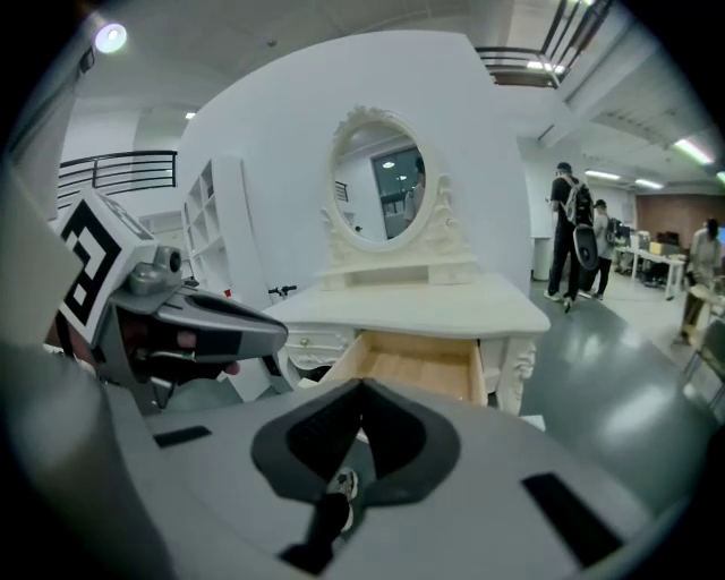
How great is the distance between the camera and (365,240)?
0.789m

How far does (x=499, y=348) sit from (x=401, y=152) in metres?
0.810

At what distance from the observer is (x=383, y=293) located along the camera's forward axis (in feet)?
2.055

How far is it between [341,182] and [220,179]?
0.959 metres

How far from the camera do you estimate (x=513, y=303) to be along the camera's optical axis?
356mm

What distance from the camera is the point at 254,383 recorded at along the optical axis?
111.4 centimetres

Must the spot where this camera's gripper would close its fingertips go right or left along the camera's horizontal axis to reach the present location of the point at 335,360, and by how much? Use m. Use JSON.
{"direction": "left", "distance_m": 0.088}

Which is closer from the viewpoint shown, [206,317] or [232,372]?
[206,317]

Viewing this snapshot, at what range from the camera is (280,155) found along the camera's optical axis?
836 mm

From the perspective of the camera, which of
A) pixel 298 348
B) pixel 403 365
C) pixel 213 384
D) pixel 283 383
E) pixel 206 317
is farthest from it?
pixel 213 384

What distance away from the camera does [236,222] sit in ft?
3.377

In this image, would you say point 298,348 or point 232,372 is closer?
point 232,372

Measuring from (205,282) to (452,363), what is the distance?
2.048 m

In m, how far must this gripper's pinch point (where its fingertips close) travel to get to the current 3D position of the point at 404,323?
0.303

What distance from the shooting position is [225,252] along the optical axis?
0.989 meters

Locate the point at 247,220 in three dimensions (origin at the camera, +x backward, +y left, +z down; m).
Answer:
(-1.107, 0.884, -0.558)

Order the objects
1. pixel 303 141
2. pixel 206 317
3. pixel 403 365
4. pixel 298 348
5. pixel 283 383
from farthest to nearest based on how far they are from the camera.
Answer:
pixel 283 383 > pixel 303 141 > pixel 298 348 > pixel 403 365 > pixel 206 317

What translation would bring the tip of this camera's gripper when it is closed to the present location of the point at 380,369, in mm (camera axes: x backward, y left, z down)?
(-337, -54, 158)

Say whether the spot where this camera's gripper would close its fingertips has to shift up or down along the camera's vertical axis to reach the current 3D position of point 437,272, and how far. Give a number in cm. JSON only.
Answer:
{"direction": "up", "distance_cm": 12.8}

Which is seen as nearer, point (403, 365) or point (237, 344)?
point (237, 344)

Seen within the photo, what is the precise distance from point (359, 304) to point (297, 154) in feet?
3.084

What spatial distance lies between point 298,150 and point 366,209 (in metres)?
0.569

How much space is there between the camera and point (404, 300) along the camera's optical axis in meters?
0.526

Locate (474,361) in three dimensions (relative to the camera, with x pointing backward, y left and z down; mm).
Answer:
(-324, -246, 152)

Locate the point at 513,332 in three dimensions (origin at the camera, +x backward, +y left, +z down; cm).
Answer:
(-28.0, -31.0, 8.1)

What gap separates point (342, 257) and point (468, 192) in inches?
25.56

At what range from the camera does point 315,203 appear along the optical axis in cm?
85.2
